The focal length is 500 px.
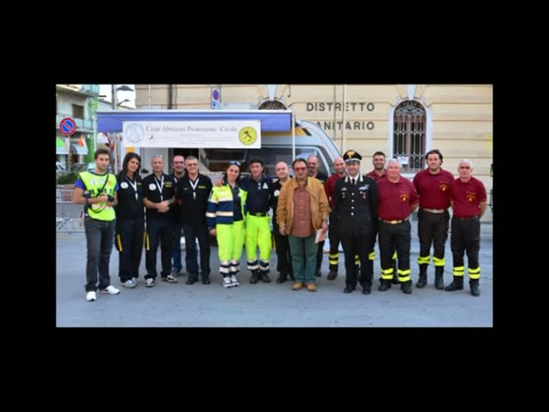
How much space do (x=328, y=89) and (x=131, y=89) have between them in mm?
6144

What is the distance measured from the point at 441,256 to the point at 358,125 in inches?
366

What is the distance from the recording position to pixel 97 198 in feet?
20.0

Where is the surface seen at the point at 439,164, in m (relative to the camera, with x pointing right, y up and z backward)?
(2.20, 0.56, -6.68)

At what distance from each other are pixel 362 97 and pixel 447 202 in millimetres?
9365

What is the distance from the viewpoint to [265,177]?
721 centimetres

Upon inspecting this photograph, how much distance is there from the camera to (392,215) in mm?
6516

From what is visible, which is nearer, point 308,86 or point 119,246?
point 119,246

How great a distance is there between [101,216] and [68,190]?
23.0ft

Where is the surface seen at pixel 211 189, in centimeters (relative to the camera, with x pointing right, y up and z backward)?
(-90, 24, -709)

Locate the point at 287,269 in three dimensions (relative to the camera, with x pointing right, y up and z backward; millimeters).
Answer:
(194, -927, -7344)

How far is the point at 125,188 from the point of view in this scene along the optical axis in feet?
21.4

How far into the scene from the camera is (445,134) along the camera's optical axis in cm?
1562

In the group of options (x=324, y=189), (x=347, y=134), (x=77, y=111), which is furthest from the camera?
(x=77, y=111)

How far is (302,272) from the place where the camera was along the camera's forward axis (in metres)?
6.90

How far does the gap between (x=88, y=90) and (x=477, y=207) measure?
41.7 m

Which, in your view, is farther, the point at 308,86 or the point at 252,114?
the point at 308,86

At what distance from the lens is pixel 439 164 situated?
6727 millimetres

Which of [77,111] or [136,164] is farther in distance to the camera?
[77,111]

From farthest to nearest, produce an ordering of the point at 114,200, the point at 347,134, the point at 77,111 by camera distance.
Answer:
the point at 77,111 → the point at 347,134 → the point at 114,200

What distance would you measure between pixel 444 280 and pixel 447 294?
922 mm

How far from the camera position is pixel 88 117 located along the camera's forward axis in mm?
51750

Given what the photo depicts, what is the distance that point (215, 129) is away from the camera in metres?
8.87
